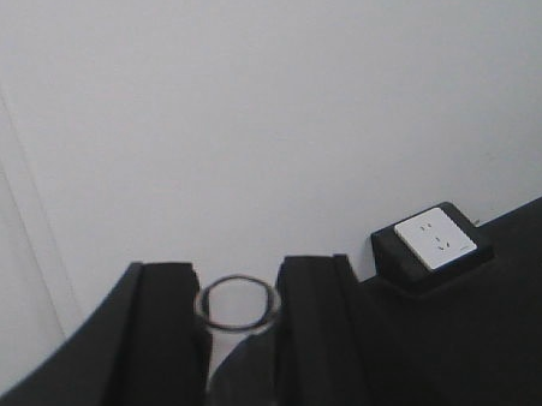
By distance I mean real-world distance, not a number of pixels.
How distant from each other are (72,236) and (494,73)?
2.219 ft

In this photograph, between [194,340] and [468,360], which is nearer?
[194,340]

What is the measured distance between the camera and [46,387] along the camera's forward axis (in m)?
0.080

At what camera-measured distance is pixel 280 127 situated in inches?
31.21

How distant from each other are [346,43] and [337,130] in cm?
12.0

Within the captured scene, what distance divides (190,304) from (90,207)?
62.4cm

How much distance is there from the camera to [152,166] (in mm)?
725

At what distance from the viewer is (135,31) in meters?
0.676

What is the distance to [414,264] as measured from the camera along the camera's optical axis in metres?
0.858

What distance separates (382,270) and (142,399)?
2.750ft

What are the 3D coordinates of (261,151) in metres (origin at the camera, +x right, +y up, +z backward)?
(-0.012, 0.068, -0.789)

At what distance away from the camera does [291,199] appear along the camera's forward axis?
827 millimetres

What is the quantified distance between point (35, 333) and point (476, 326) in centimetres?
53.6

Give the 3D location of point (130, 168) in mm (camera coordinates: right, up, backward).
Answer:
(-171, 42, -713)

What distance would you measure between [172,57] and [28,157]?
20.6 cm

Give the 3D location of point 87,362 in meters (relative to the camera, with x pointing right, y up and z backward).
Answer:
(-0.027, -0.023, -0.087)

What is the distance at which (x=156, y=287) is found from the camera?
0.380ft

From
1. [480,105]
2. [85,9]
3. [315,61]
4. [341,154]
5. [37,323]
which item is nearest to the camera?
[85,9]

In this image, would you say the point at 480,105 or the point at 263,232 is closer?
the point at 263,232

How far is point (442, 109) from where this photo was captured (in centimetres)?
91.0

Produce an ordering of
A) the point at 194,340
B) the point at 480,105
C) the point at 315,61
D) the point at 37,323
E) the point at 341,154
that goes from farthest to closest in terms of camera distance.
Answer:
1. the point at 480,105
2. the point at 341,154
3. the point at 315,61
4. the point at 37,323
5. the point at 194,340

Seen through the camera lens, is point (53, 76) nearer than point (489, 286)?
Yes

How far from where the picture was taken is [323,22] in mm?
785
